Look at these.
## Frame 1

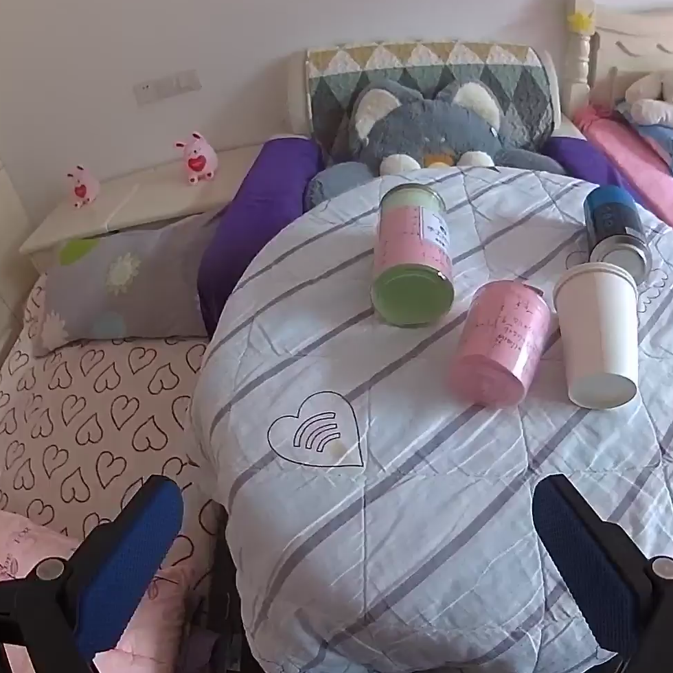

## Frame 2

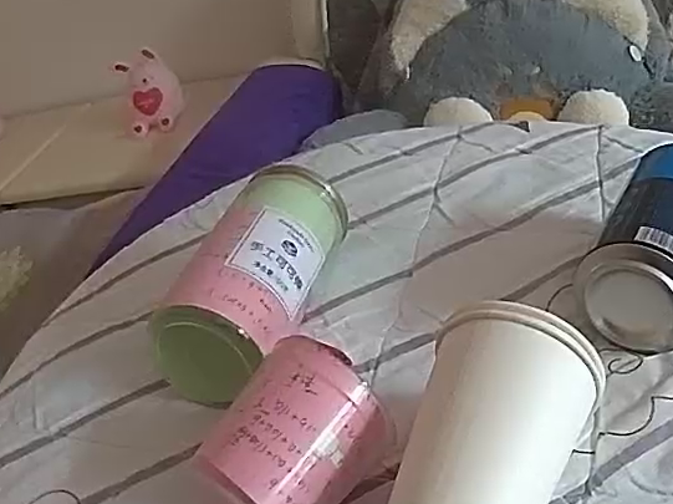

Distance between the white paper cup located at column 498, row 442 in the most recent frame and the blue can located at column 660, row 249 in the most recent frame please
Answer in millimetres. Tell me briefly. ~127 millimetres
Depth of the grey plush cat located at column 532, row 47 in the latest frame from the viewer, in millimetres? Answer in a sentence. I'd estimate 958 millimetres.
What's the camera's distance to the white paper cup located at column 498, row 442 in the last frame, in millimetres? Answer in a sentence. The white paper cup located at column 498, row 442 in the last frame sits about 277 millimetres away.
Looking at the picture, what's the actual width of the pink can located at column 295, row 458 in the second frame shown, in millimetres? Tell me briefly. Somewhere near 71 millimetres.
